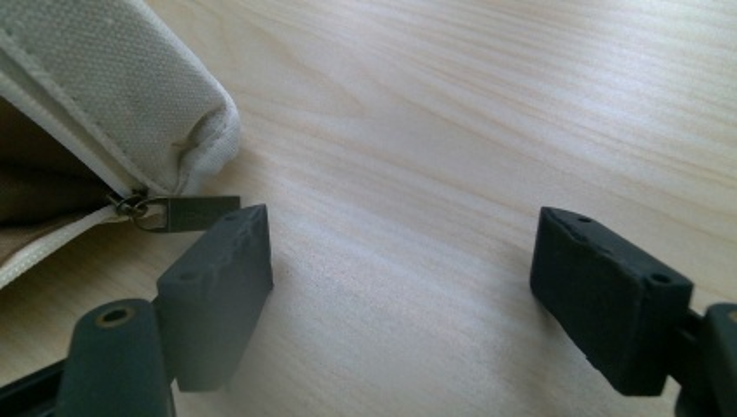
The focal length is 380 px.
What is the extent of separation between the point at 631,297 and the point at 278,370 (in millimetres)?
103

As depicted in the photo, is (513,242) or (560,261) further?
(513,242)

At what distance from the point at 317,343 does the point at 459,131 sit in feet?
0.35

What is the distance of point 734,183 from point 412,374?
0.15m

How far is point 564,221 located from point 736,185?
0.372ft

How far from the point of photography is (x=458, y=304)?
13.2cm

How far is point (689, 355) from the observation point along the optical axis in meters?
0.06

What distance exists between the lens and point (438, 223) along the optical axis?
5.77 inches

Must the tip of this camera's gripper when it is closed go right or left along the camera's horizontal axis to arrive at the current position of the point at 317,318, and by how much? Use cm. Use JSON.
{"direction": "left", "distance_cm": 2.7}

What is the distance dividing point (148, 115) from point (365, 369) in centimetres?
10.0

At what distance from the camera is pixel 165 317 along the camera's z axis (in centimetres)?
6.5

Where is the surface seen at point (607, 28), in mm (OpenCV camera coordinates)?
(123, -92, 193)

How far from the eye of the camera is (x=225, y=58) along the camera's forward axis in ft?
0.64

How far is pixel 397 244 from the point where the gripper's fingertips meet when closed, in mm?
32

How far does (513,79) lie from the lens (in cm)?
17.9

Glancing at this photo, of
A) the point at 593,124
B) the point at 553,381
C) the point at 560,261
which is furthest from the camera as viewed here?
the point at 593,124

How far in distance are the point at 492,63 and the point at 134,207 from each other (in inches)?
6.53

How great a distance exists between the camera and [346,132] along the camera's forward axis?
6.64 inches

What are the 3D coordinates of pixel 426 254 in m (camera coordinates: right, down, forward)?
(0.022, 0.017, 0.141)

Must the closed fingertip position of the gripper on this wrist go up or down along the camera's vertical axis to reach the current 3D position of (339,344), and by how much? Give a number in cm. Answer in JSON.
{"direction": "down", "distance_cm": 4.0}

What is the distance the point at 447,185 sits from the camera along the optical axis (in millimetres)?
154

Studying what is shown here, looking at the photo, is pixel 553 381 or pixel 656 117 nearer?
pixel 553 381

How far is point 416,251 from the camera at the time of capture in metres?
0.14

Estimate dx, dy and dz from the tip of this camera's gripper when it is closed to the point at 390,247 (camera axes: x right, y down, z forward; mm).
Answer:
(0, 8, 31)

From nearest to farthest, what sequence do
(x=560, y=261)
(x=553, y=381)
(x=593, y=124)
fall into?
1. (x=560, y=261)
2. (x=553, y=381)
3. (x=593, y=124)

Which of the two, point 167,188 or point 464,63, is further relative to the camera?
point 464,63

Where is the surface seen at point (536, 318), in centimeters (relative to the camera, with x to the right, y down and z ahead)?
(5.7, 3.8, 12.8)
